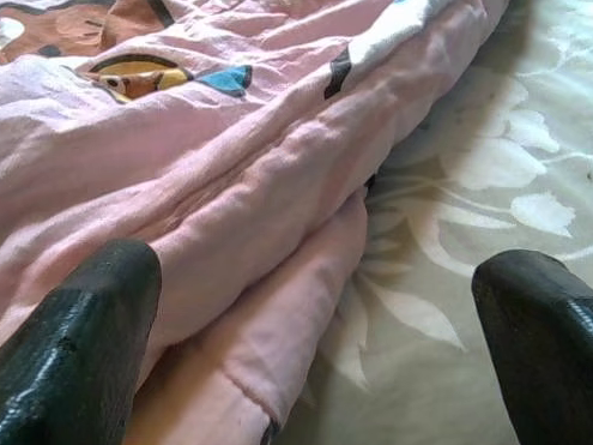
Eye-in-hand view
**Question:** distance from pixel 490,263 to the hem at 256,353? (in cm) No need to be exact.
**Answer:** 9 centimeters

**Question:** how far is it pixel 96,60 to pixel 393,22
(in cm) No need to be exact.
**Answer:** 16 centimeters

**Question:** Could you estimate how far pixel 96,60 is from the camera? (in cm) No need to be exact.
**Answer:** 26 centimeters

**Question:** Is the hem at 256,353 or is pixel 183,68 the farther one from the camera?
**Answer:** Pixel 183,68

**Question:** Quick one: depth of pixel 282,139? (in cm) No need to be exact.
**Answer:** 19 centimeters

